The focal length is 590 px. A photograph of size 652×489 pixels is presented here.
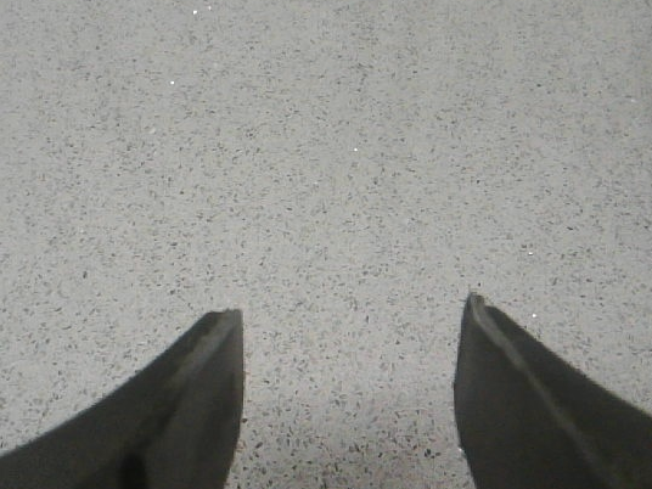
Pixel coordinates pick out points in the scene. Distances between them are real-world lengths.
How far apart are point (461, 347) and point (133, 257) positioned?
25.2 cm

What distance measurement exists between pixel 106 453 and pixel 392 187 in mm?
298

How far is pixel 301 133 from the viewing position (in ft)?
1.247

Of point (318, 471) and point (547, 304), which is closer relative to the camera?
point (318, 471)

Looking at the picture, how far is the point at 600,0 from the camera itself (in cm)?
45.2

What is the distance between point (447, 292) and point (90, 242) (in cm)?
19.8

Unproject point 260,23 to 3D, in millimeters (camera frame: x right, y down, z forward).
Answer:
(-48, -163, 434)

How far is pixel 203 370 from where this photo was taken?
97mm

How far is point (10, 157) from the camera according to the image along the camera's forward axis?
368 mm

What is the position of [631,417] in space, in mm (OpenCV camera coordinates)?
(39, 22, 77)

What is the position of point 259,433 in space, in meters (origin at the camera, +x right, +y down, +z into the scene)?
(-0.030, 0.087, 0.285)

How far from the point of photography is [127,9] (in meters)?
0.441

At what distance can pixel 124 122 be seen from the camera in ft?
1.258

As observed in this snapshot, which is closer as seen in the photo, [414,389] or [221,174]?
[414,389]

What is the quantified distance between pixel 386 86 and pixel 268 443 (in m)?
0.241

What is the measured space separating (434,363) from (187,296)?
133 mm

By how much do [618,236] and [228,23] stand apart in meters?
0.303

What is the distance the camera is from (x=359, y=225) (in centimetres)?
34.4

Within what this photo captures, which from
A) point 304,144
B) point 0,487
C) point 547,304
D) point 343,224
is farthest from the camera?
point 304,144

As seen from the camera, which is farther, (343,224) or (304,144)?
(304,144)

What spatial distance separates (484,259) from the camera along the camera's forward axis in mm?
332

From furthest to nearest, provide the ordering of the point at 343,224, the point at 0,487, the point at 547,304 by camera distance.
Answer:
the point at 343,224
the point at 547,304
the point at 0,487

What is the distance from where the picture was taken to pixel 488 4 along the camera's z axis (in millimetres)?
449
